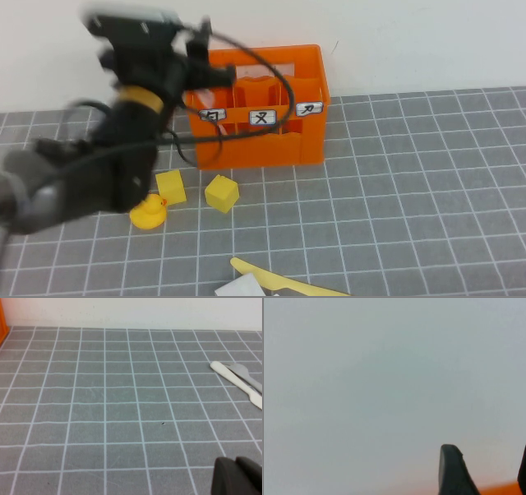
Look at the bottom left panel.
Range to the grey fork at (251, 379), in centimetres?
around 52.0 cm
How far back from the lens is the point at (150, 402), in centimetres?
around 45.0 cm
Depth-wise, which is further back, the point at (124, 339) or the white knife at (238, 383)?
the point at (124, 339)
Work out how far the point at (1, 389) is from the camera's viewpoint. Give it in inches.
around 17.7 in
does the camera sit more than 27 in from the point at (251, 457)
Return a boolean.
false
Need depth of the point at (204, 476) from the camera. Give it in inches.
around 13.7 in
